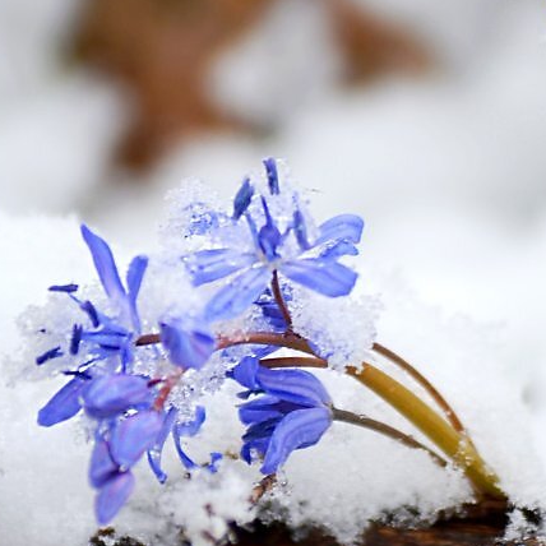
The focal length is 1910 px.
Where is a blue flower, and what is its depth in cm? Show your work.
Pixel: (98, 328)
Edges: (56, 422), (135, 258)
Size in the image = √((135 - 56)² + (422 - 258)²) = 182 px
Physical size ≈ 1.9 cm
Depth = focal length × physical size / size in the image = 1910 × 1.9 / 182 = 19.9 cm
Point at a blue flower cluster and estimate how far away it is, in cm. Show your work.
Pixel: (198, 337)
Edges: (91, 459), (352, 214)
Size in the image = √((352 - 91)² + (459 - 214)²) = 358 px
Physical size ≈ 3.8 cm
Depth = focal length × physical size / size in the image = 1910 × 3.8 / 358 = 20.3 cm
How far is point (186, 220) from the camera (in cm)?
20.9
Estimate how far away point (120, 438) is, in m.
0.194
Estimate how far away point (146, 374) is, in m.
0.201
